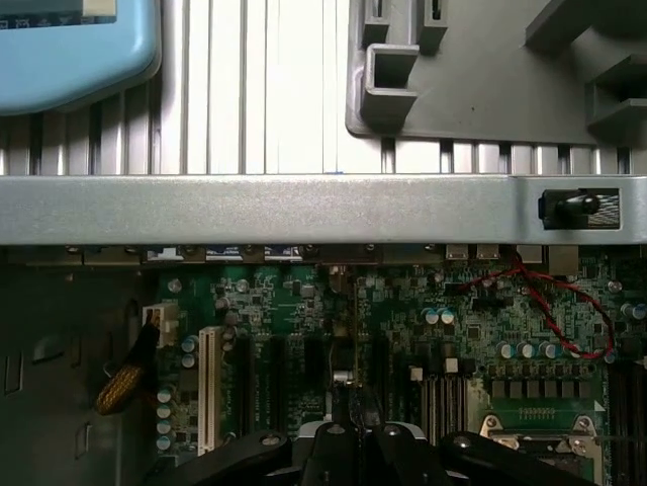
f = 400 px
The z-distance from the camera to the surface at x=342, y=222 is 94 millimeters.
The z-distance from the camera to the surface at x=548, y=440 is 237 millimeters.
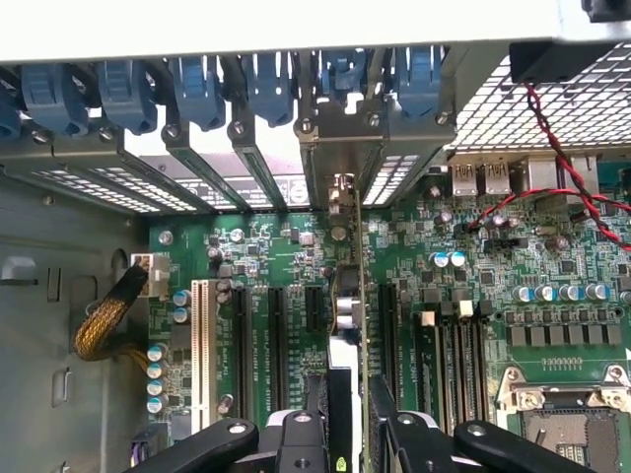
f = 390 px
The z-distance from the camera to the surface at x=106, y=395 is 191 millimeters.
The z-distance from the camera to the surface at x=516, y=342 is 211 millimeters.
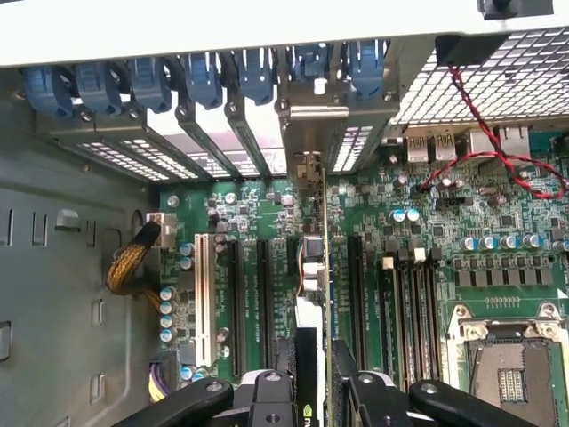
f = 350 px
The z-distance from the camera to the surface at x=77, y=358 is 168 millimeters.
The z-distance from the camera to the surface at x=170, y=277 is 244 millimeters.
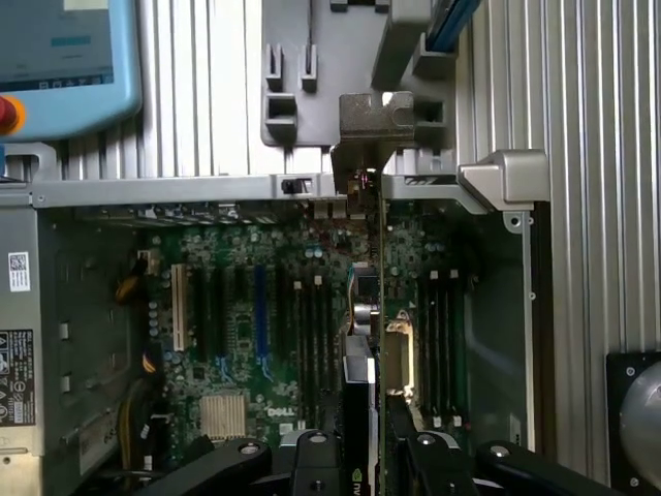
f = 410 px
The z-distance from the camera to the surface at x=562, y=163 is 441 millimeters.
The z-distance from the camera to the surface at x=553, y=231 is 442 millimeters.
